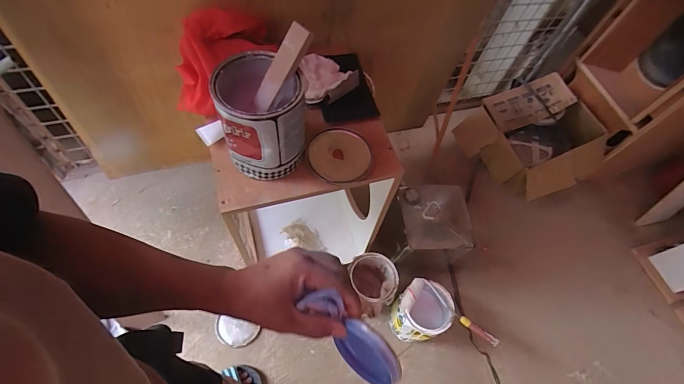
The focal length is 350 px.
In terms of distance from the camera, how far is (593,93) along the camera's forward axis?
140.0 centimetres

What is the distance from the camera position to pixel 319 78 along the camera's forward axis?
86.6 cm

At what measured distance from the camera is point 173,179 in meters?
1.480

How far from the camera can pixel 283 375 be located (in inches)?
44.16

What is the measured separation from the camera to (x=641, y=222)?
137.7 cm

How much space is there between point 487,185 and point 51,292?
140.8 centimetres

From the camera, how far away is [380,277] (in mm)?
1238

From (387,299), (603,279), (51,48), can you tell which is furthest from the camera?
(603,279)

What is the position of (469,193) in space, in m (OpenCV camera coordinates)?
(0.527, 0.005, 1.447)

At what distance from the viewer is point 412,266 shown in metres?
1.272

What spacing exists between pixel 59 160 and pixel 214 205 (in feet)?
1.755

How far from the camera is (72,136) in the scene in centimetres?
104.5

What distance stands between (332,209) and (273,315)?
952mm

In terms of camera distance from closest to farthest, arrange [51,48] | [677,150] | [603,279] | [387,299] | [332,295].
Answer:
[332,295] < [51,48] < [387,299] < [603,279] < [677,150]

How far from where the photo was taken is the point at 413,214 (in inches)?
44.89

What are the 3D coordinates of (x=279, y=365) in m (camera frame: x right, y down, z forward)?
(-0.204, 0.563, 1.137)

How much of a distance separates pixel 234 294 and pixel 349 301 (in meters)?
0.114

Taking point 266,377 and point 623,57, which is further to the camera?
point 623,57

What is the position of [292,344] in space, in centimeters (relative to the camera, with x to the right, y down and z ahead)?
(-16.4, 51.0, 117.0)

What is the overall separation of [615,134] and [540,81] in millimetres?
328

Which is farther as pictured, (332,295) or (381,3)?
(381,3)

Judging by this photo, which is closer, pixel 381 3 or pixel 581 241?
pixel 381 3

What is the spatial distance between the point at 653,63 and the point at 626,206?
0.534m
